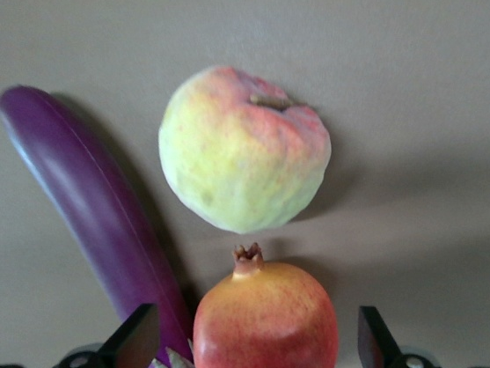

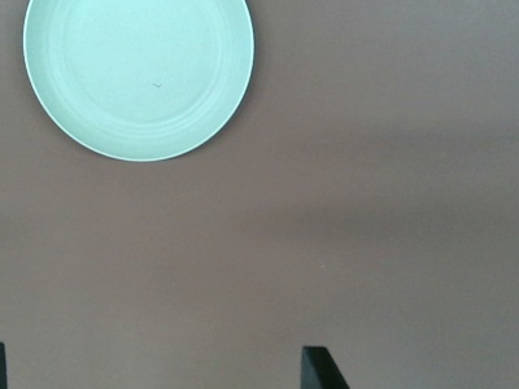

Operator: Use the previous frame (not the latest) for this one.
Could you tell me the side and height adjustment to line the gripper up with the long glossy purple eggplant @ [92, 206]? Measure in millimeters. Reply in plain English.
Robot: 97mm left and 47mm up, then it's aligned.
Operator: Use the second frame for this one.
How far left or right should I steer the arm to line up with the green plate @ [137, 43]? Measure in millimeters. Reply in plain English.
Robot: Maybe 40mm left.
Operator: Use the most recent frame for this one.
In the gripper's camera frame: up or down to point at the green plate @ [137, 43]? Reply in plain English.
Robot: That's a move up.
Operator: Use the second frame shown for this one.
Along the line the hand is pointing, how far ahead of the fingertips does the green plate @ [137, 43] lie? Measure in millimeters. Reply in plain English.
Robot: Something like 365mm.
